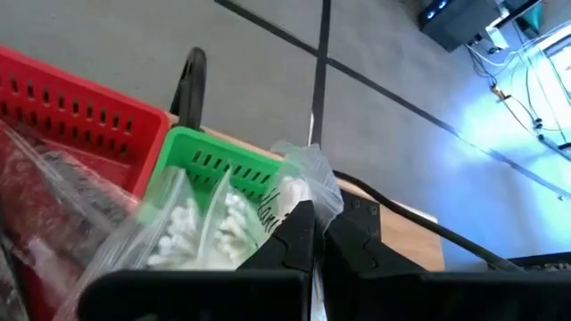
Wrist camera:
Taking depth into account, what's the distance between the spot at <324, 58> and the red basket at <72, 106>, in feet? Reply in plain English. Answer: Somewhere around 6.0 ft.
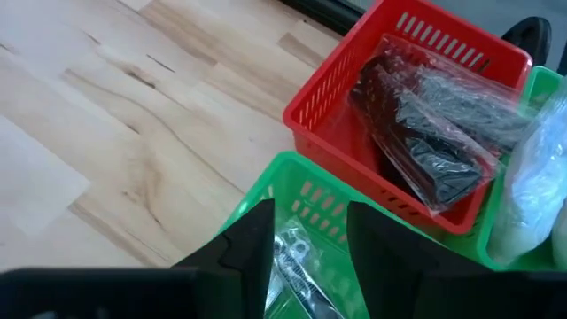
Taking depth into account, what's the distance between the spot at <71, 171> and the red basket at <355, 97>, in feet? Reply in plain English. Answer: Somewhere around 0.7 ft.
